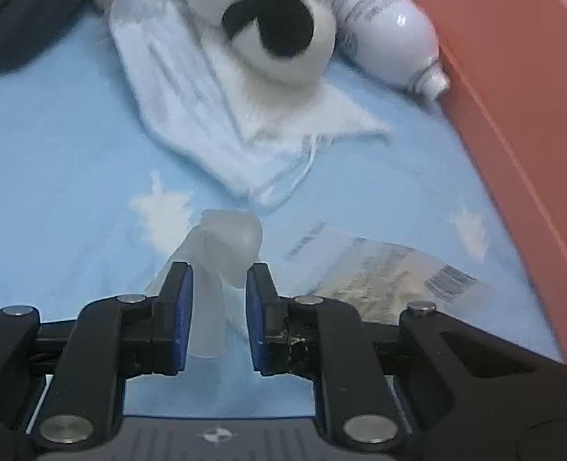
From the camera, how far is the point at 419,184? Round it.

29 centimeters

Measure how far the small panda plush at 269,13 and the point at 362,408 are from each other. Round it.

23 centimeters

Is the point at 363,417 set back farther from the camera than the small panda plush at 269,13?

no

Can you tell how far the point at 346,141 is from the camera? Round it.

29 centimeters

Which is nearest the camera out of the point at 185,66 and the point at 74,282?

the point at 74,282

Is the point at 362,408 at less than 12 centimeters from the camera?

yes

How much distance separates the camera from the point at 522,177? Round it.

28 centimeters

